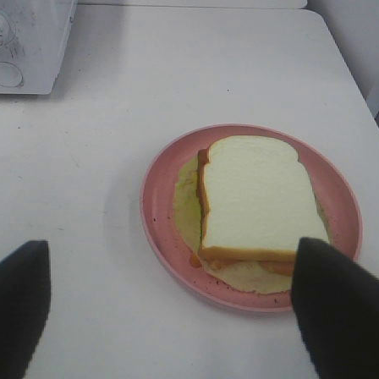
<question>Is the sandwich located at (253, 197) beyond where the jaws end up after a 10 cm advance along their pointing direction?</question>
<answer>Yes</answer>
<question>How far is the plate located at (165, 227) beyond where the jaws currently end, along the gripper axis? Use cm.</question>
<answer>25.6</answer>
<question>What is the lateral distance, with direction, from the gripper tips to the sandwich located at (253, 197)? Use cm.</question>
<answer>right 7.7</answer>
